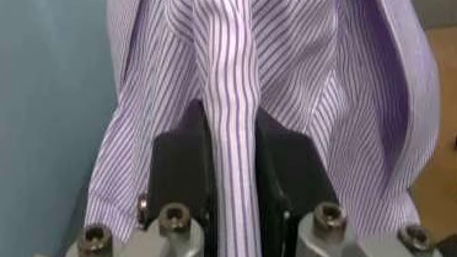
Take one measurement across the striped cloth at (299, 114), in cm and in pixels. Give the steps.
Real size ≈ 14.6 cm
Endpoints: (118, 96), (436, 129)
Size in the image = √((436 − 118)² + (129 − 96)²) = 320 px
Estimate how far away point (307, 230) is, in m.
0.095
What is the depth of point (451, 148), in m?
1.156
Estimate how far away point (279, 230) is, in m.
0.102
